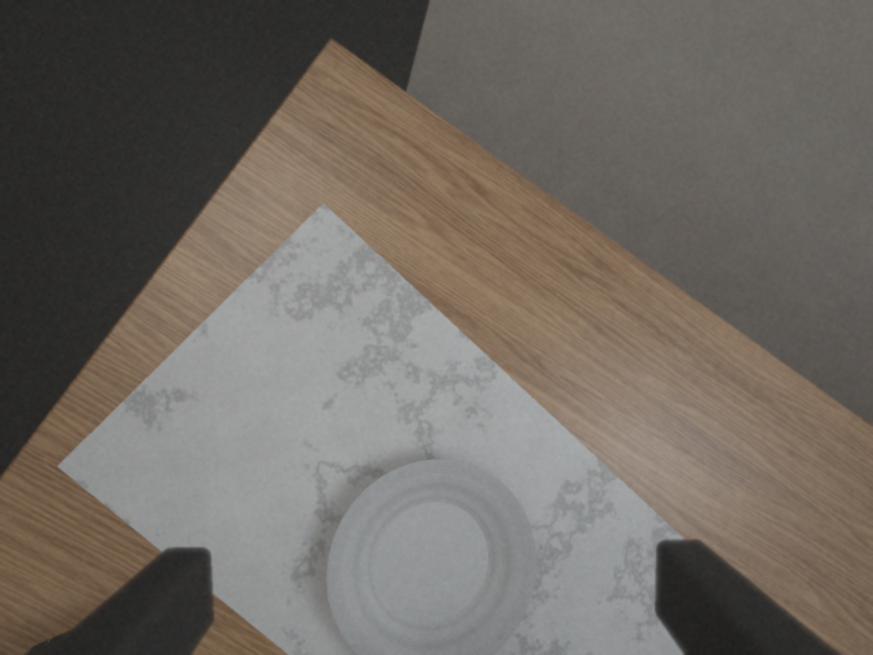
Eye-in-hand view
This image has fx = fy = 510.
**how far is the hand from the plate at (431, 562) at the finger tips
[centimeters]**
30.5 centimeters

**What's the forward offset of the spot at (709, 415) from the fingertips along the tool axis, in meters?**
0.331 meters

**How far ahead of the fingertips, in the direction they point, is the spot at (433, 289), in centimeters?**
30.3 centimeters

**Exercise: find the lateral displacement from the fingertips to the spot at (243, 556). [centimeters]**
left 12.6 centimeters

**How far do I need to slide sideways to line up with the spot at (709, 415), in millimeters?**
right 228 millimeters

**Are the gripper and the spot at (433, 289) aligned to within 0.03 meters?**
no

